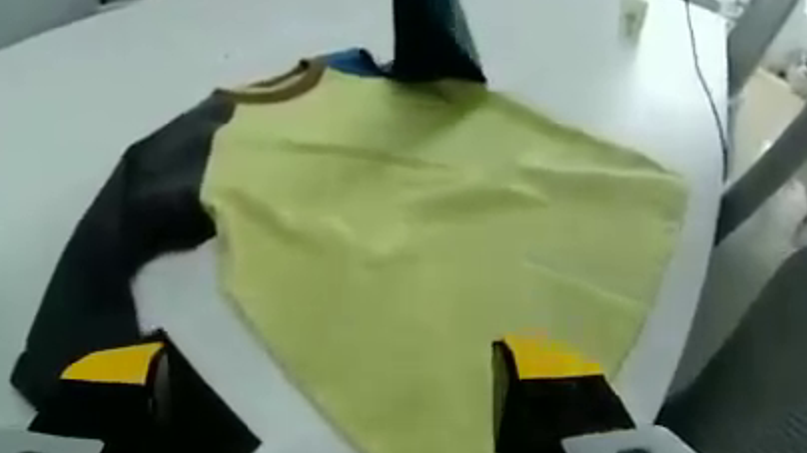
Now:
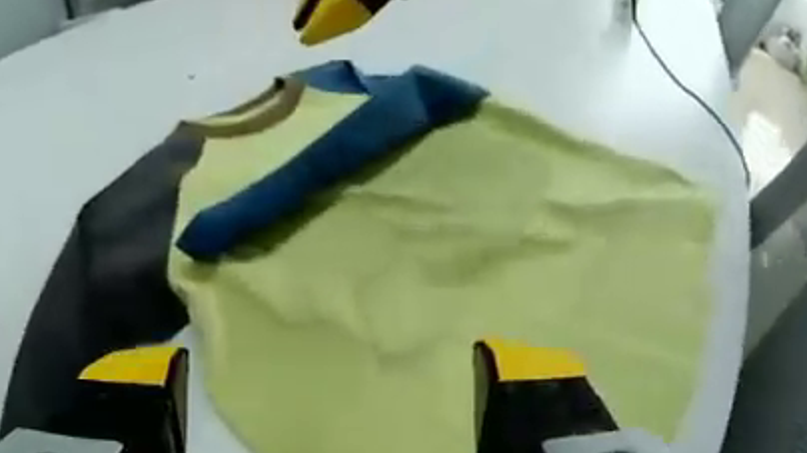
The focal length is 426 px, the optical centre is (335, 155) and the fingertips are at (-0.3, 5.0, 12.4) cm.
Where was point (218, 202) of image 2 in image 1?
[246, 152]
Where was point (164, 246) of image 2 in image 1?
[198, 181]
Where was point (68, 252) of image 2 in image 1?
[115, 179]
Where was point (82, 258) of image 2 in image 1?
[127, 184]
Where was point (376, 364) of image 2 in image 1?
[370, 275]
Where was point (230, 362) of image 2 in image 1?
[246, 264]
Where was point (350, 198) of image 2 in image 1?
[360, 155]
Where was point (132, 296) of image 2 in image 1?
[168, 212]
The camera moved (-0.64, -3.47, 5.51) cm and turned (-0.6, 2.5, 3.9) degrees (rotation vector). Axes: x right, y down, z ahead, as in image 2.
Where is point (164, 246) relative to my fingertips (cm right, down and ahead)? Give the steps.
In image 1: (198, 181)
Lens distortion: too large to triangulate
Estimated depth ≈ 25.3 cm
Right of the camera ≈ -10.9 cm
Down from the camera ≈ 5.8 cm
From the fingertips = (right, down, depth) - fingertips = (-10.9, 5.8, 25.3) - (-0.3, 5.0, 12.4) = (-10.6, 0.8, 12.9) cm
Would closing now pinch that exact spot? no
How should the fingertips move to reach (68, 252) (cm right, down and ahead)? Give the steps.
In image 1: (115, 179)
Lens distortion: too large to triangulate
Estimated depth ≈ 24.3 cm
Right of the camera ≈ -18.1 cm
Down from the camera ≈ 6.6 cm
From the fingertips = (right, down, depth) - fingertips = (-18.1, 6.6, 24.3) - (-0.3, 5.0, 12.4) = (-17.8, 1.6, 11.9) cm
Would closing now pinch that exact spot? no
